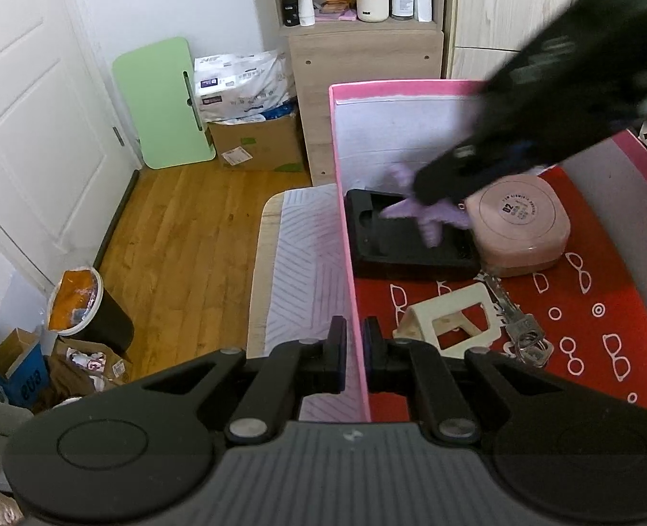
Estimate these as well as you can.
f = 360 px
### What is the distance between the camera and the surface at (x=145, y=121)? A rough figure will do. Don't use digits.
fifty-two inches

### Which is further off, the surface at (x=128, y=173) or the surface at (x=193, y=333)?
the surface at (x=128, y=173)

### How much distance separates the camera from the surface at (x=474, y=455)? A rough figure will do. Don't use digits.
two inches

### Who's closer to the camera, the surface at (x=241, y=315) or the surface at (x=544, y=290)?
the surface at (x=544, y=290)

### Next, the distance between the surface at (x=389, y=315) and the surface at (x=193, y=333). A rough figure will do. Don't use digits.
thirty-six inches

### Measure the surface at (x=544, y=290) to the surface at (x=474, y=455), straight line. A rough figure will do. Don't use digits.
eight inches

